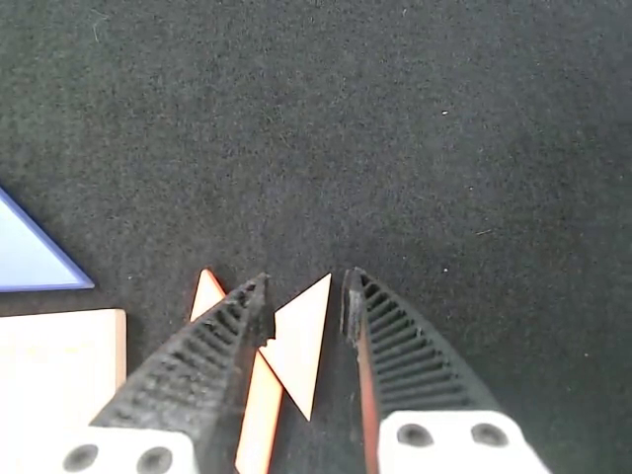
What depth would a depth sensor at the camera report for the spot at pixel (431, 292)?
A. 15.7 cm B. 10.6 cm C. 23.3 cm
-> A
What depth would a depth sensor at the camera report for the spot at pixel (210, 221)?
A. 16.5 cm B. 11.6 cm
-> A
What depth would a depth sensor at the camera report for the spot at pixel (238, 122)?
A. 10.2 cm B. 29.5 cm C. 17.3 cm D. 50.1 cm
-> C
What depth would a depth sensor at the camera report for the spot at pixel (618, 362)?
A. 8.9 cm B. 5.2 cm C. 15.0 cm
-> C
